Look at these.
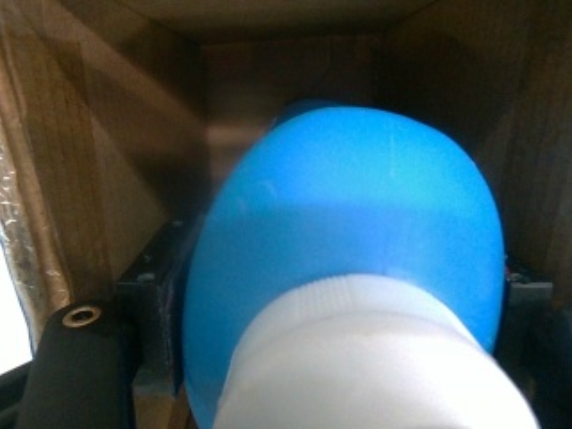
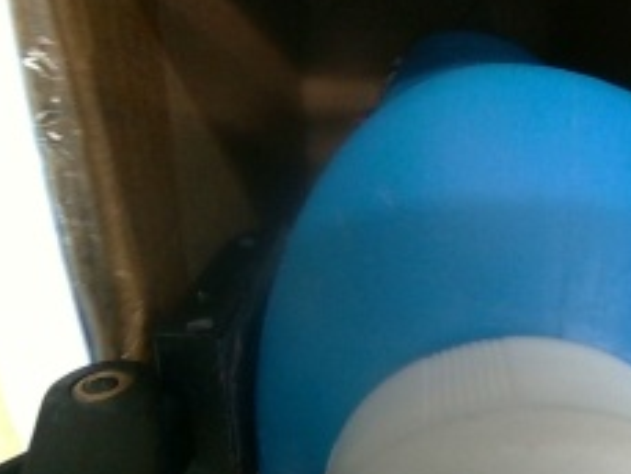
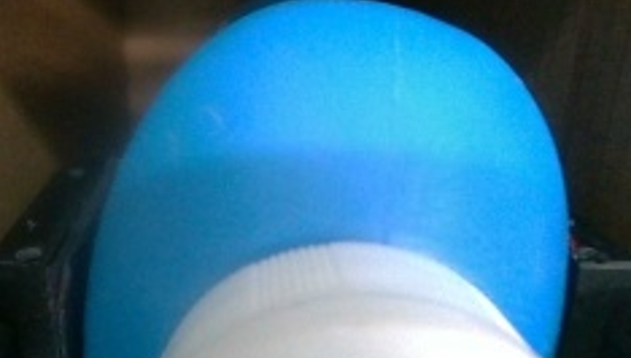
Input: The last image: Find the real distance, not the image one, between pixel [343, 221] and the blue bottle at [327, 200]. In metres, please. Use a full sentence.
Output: distance from pixel [343, 221] to the blue bottle at [327, 200] is roughly 0.003 metres
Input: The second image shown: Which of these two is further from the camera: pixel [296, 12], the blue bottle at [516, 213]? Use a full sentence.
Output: When pixel [296, 12] and the blue bottle at [516, 213] are compared by camera distance, the farther is pixel [296, 12].
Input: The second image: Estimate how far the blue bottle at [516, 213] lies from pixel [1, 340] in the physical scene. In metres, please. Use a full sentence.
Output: As the crow flies, pixel [1, 340] to the blue bottle at [516, 213] is 0.288 metres.
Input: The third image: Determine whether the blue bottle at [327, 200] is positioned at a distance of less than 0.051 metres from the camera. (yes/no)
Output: No.
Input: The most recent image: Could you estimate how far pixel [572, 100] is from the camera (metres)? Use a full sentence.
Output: The depth of pixel [572, 100] is 0.111 metres.
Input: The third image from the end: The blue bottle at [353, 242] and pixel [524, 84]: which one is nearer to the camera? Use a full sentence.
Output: Looking at the blue bottle at [353, 242] and pixel [524, 84], the camera sits closer to the blue bottle at [353, 242].
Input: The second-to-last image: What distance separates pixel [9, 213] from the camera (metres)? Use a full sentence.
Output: The camera is separated from pixel [9, 213] by 0.267 metres.
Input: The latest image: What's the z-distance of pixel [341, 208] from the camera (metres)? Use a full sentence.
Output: The depth of pixel [341, 208] is 0.064 metres.
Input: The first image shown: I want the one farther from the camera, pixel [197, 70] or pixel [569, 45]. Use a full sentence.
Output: Of pixel [197, 70] and pixel [569, 45], the more distant from the viewpoint is pixel [197, 70].
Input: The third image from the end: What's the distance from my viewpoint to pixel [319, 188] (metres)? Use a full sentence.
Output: The depth of pixel [319, 188] is 0.062 metres.
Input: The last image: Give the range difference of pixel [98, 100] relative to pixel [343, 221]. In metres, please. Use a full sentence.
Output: Pixel [98, 100] sits deeper in the scene than pixel [343, 221], by 0.110 metres.
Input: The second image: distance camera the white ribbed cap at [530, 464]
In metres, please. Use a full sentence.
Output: From where the picture was taken, the white ribbed cap at [530, 464] is about 0.045 metres away.
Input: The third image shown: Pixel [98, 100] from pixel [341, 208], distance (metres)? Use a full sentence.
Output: The straight-line distance between pixel [98, 100] and pixel [341, 208] is 0.133 metres.
